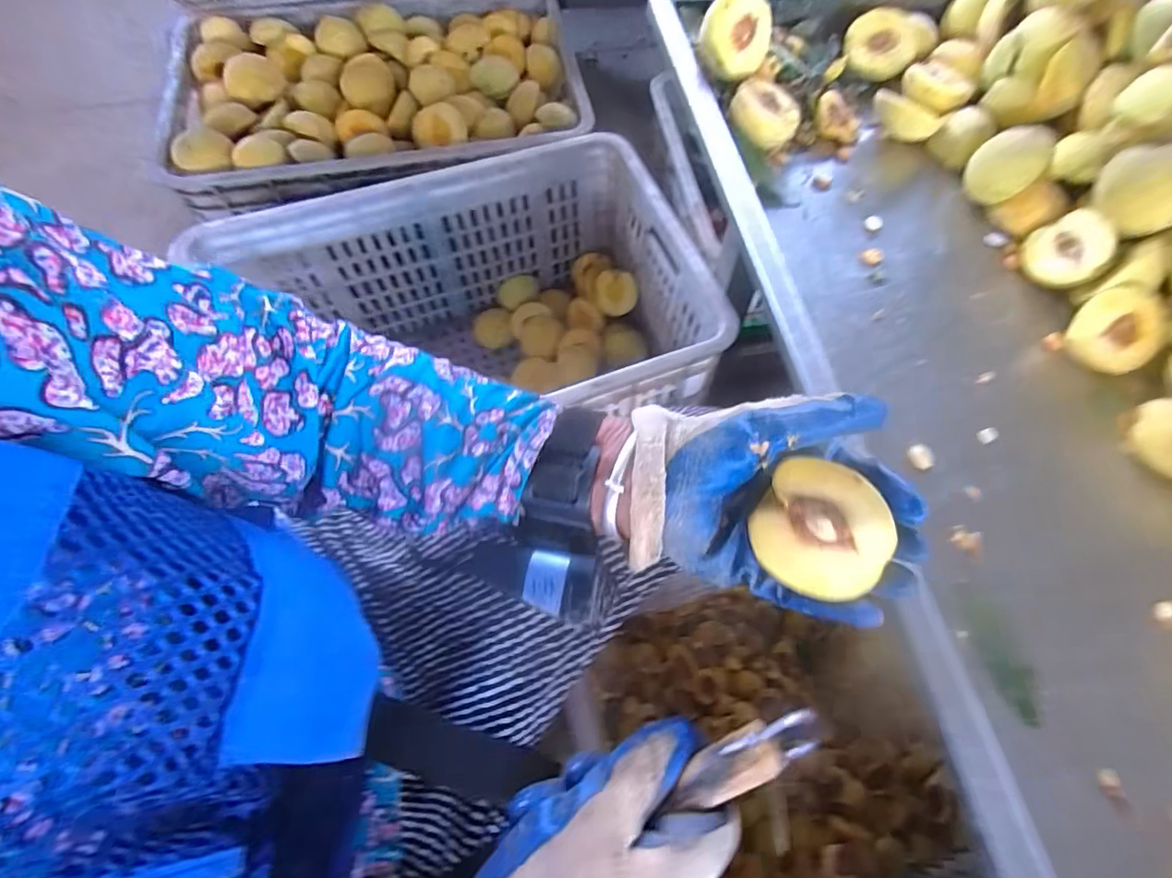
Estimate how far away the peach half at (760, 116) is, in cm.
54.5
